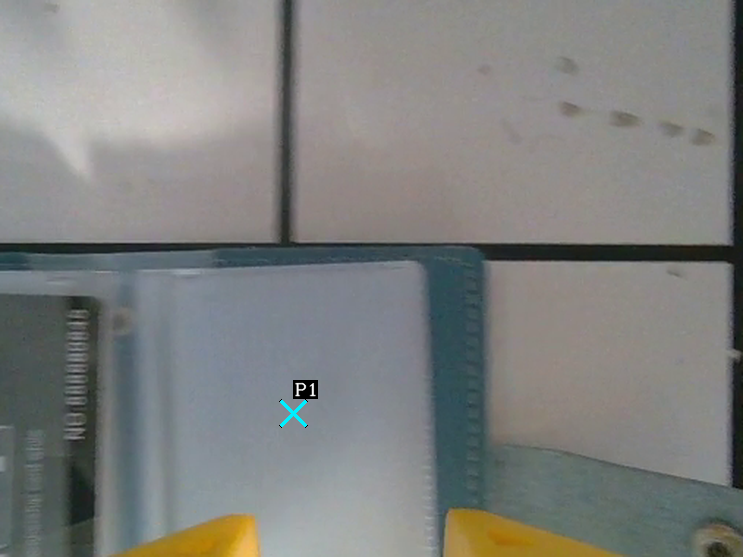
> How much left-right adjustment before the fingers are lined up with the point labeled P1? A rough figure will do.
Maybe 1cm to the left.
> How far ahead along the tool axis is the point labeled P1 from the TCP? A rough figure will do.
The point labeled P1: 3cm.
